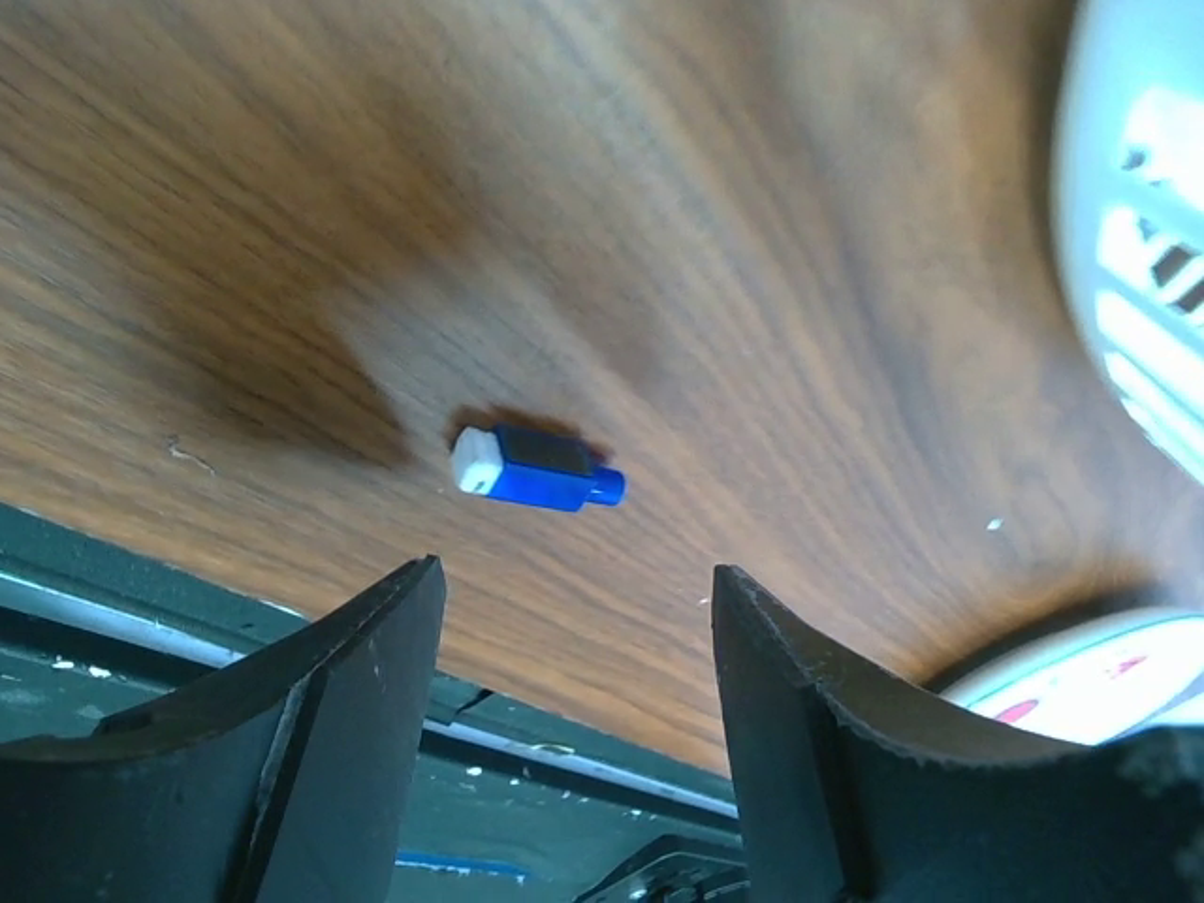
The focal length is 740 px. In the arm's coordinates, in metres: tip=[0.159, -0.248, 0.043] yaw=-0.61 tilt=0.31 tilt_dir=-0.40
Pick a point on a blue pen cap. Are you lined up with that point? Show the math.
Blue pen cap: pixel (537, 471)
Where the gripper would land: (546, 502)
Offset right in the image ≈ -0.001 m
Offset up in the image ≈ 0.010 m
Image right, in the arm's axes = (cos(yaw), sin(yaw)) = (cos(-0.61), sin(-0.61)) = (0.820, -0.573)
Image up, in the arm's axes = (-sin(yaw), cos(yaw)) = (0.573, 0.820)
Move = offset right × image right + offset up × image up = -0.001 × (0.820, -0.573) + 0.010 × (0.573, 0.820) = (0.005, 0.009) m
New position = tip + move = (0.159, -0.248) + (0.005, 0.009) = (0.164, -0.239) m
Length of the move = √(0.005² + 0.009²) = 0.010 m
Lined up (within 0.02 m)? 0.010 < 0.02, so yes
